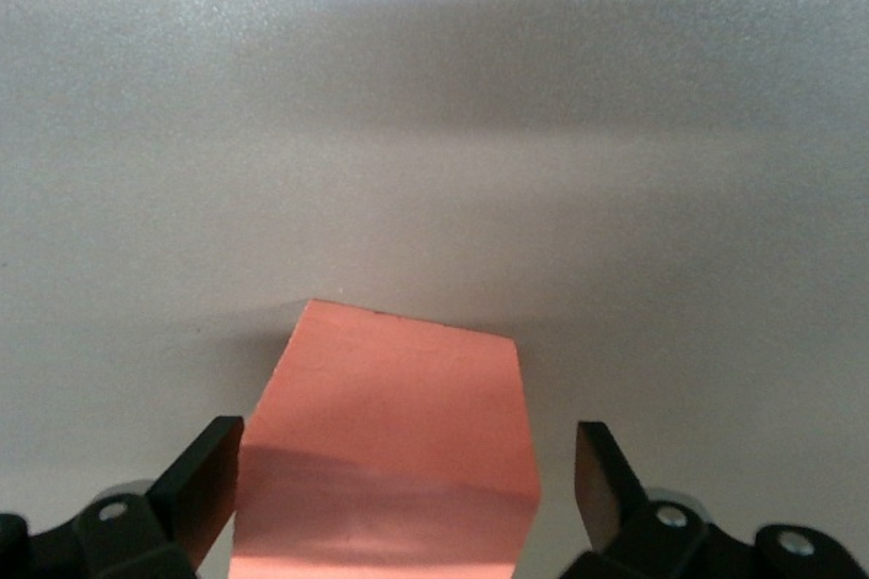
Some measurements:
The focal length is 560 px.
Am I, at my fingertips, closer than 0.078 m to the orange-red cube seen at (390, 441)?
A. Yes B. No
A
